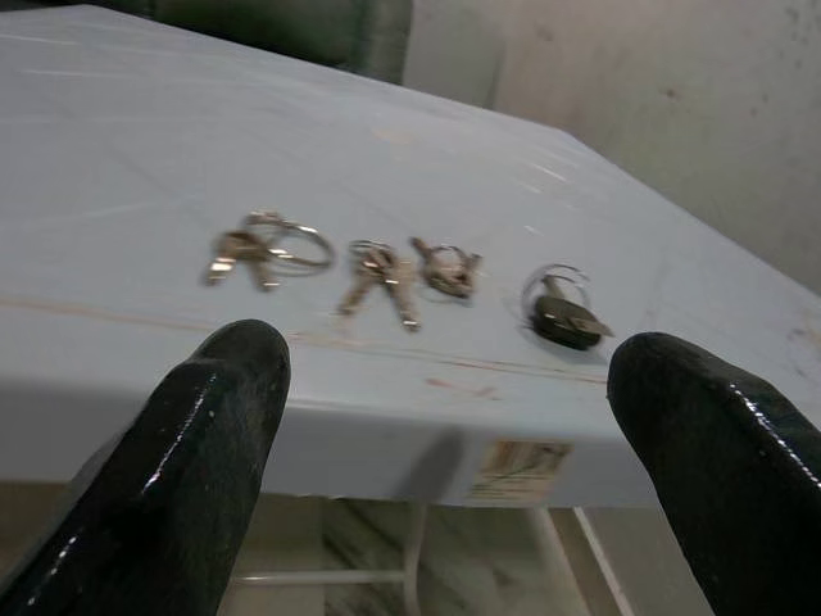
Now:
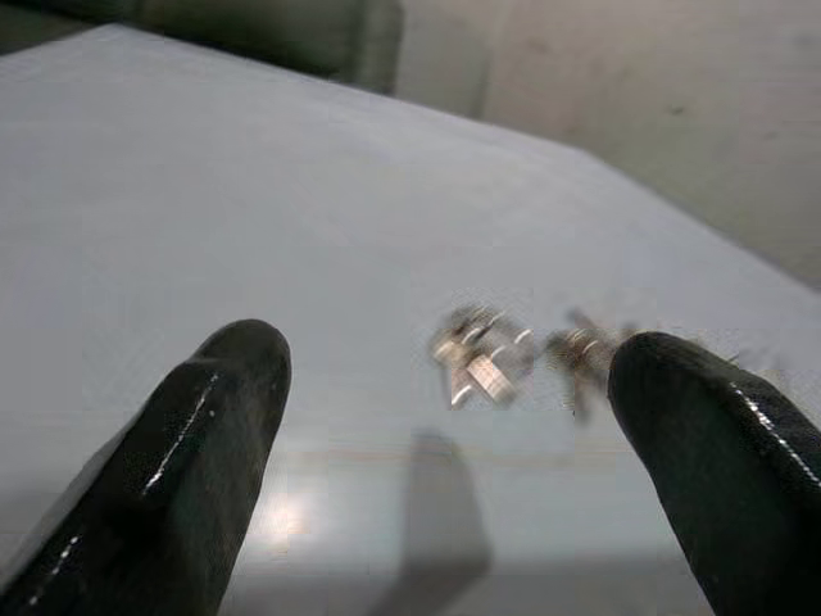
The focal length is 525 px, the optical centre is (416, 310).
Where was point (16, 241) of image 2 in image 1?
out of view
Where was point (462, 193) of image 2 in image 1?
[370, 152]
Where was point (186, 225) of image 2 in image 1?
[18, 148]
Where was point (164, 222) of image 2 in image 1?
out of view
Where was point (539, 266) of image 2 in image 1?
[402, 211]
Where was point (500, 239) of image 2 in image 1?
[378, 188]
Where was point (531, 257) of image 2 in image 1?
[400, 204]
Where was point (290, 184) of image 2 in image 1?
[170, 130]
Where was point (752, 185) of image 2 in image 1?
[736, 168]
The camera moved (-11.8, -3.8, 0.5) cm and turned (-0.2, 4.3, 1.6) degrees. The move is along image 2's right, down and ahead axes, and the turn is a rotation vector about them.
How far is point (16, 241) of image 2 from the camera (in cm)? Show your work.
In image 1: out of view, so can't triangulate
Depth ≈ 19.3 cm
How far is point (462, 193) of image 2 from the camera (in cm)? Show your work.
In image 1: (370, 152)
Lens distortion: small
Corrected for the turn = (370, 152) rotated by (0.2, -4.3, -1.6) degrees = (325, 150)
Shift in x = 325 - 462 = -137 px
Pixels from centre = 325 - 416 = -91 px
Depth = (focal length · move right - pixels from centre · move ahead) / shift = (525 · (-11.8) - (-91) · 0.5) / (-137) = (-6195 - (-45.5)) / (-137) = -6149.5 / (-137) = 44.9 cm
